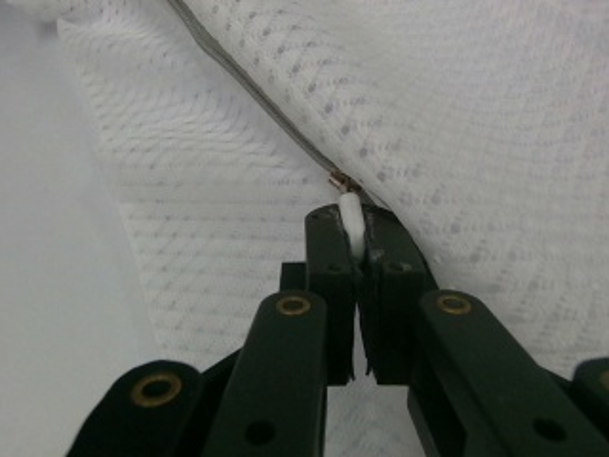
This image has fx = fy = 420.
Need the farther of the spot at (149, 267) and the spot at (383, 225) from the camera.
the spot at (149, 267)

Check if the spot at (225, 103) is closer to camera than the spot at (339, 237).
nope

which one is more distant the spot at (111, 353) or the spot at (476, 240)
the spot at (111, 353)

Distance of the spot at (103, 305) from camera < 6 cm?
nope

